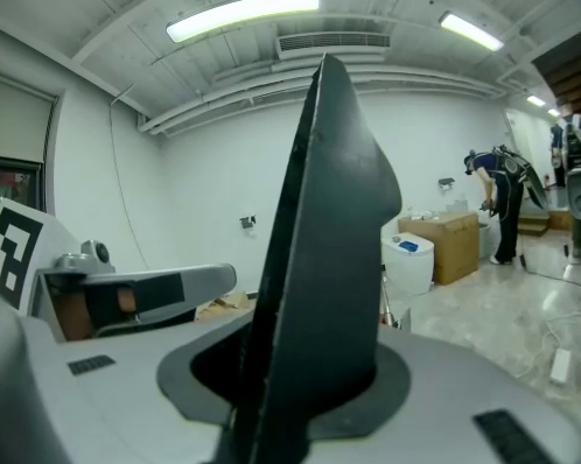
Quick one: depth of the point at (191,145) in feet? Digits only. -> 6.7
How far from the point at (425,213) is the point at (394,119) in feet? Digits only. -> 4.5
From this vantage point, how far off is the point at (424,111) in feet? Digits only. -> 6.3
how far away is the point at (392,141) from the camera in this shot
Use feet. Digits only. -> 6.6
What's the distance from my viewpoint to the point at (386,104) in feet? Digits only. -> 6.4
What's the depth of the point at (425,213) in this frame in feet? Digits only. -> 5.9
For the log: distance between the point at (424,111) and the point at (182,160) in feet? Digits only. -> 11.8
